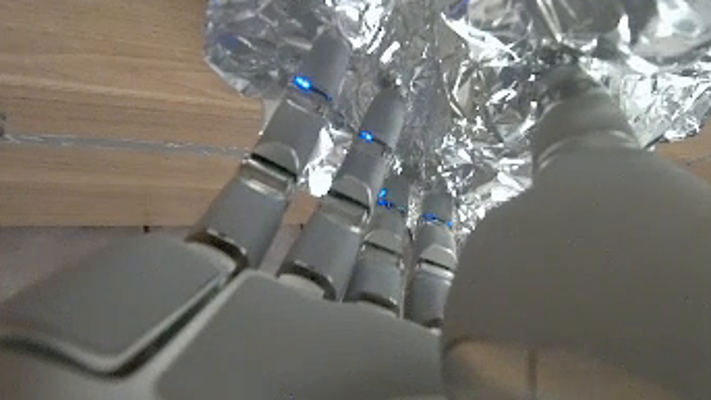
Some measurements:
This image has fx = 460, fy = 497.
Can you measure the point at (208, 179) to the point at (154, 202)? Report lengths in centimetres. Round it.
Answer: around 9 cm
Taking 11 cm as the threshold, is the point at (75, 65) beyond it from the camera?
Answer: yes
How much farther off is the point at (189, 208) than the point at (158, 102)? Report lengths in centimetres. Round it.
Answer: around 22 cm
What's the camera depth reading for the point at (88, 139)? Report lengths in centimetres. Round it.
Answer: around 31 cm
Estimate the real-world distance between the point at (75, 65) and the point at (88, 139). Report lengths in centimetres. Round it.
Answer: around 9 cm
Compare the point at (208, 179) with the point at (17, 162): which one is closer to the camera?
Answer: the point at (17, 162)
